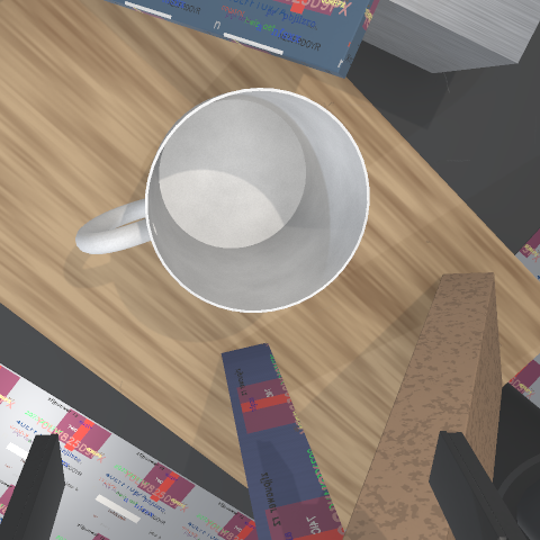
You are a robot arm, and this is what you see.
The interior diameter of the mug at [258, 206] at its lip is 9 centimeters.
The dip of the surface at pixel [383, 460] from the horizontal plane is 90 deg.
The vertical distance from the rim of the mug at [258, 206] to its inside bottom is 10 centimeters.
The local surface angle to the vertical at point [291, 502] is 0 deg.
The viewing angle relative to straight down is 19 deg.
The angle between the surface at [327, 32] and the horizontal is 40 deg.
